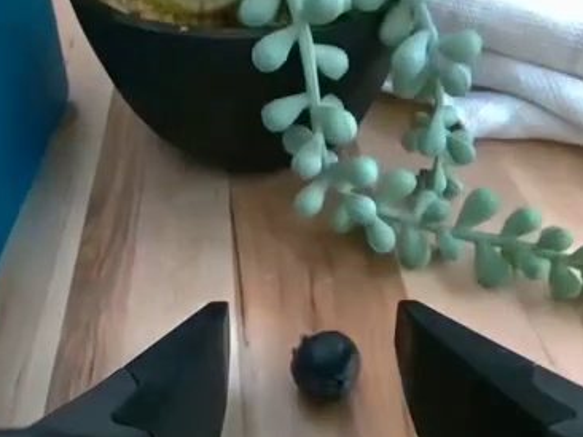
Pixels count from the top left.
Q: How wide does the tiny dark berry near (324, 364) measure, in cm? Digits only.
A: 1.5
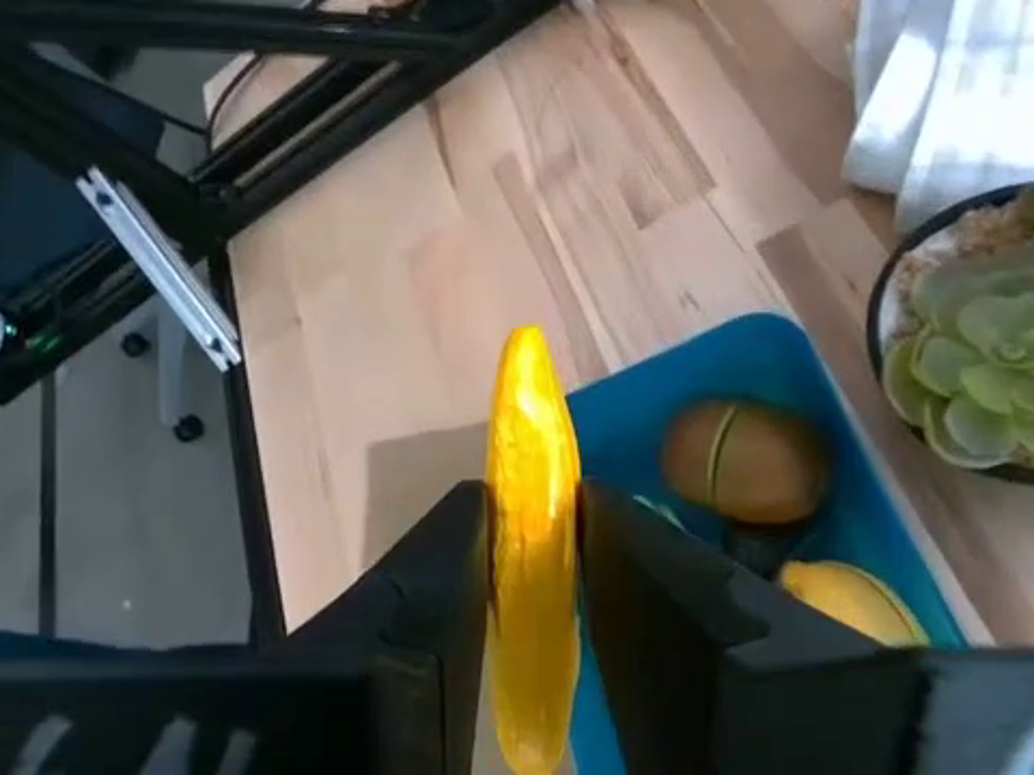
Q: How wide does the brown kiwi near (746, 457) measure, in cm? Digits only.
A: 6.0
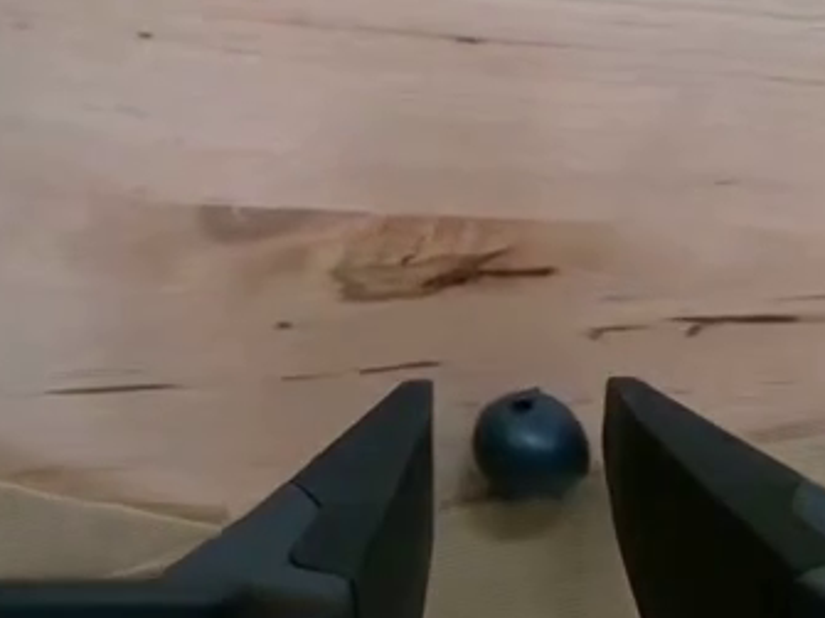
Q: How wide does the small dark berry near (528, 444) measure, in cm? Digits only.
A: 1.5
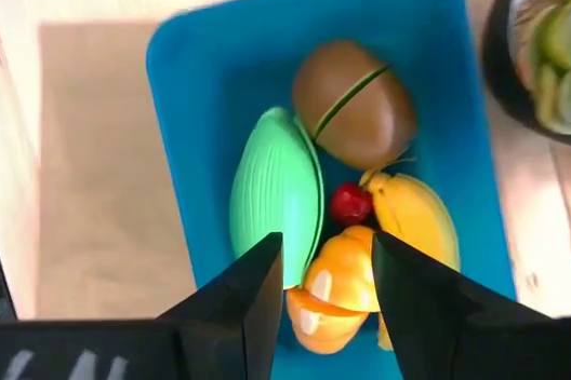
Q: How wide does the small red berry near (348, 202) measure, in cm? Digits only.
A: 2.2
